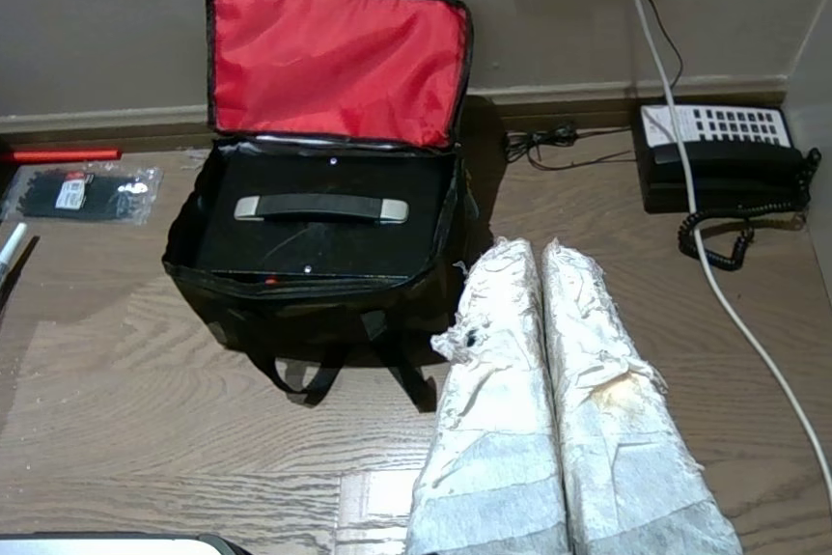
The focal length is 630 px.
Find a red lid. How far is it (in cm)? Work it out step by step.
Location: (337, 55)
Edge pixels: (210, 51), (466, 70)
Size in the image = sqrt((466 - 210)**2 + (70 - 51)**2) = 257 px
True size ~ 31.0 cm
Depth = focal length * true size / size in the image = 630 * 31.0 / 257 = 76.0 cm
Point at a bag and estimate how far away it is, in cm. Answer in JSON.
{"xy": [319, 227], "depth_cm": 69.3}
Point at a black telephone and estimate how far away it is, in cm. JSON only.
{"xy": [753, 174], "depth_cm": 81.0}
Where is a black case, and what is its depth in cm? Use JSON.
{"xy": [302, 287], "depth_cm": 64.7}
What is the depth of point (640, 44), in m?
0.814
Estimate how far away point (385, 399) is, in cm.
75.5
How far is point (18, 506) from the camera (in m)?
0.719
